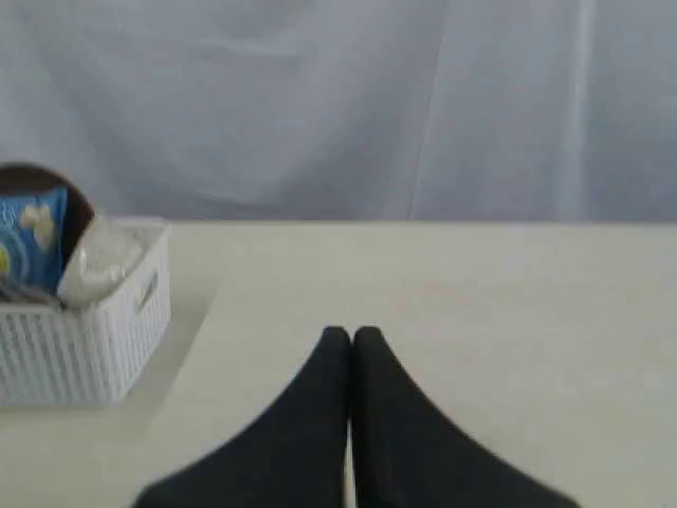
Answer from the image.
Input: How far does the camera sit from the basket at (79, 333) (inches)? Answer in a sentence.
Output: Its depth is about 14.5 in.
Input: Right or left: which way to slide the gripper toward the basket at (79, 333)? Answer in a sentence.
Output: For the basket at (79, 333), it's left.
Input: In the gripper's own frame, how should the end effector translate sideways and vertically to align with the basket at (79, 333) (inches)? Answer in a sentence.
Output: It's 7.0 in left and 4.8 in down in the gripper's frame.
